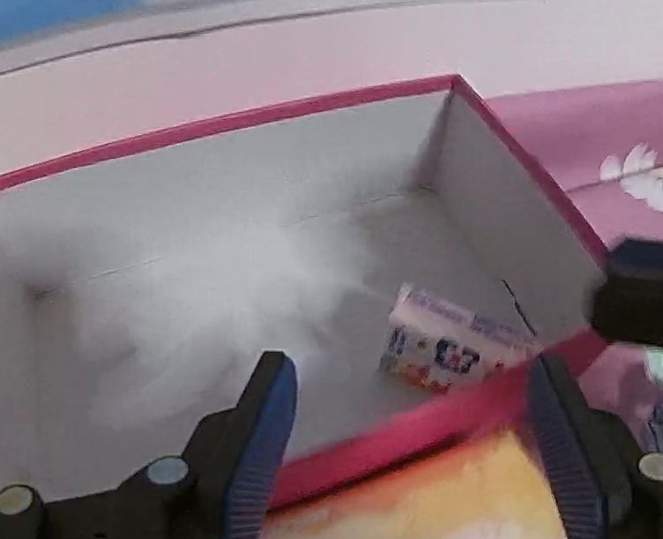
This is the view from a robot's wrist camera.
Query: How far is it from point x=188, y=129 over to point x=564, y=451? (Unit: metres) Leave out the unit.
Result: 0.231
Query: What distance is point x=480, y=387 from the camera at? (Unit: metres) Leave out the unit.
Result: 0.185
Query: what is distance of point x=188, y=129 to the camera
(Unit: metres) Leave out the unit.
Result: 0.260
Query: How far is point x=579, y=356 from me, looking through this camera? (Unit: metres) Leave out the unit.
Result: 0.222
Query: Looking at this photo, what's the depth of point x=327, y=346? (Unit: metres) Leave out the unit.
Result: 0.298
Query: Which of these is closer to the viewer: point x=328, y=190 or point x=564, y=451?
Result: point x=564, y=451
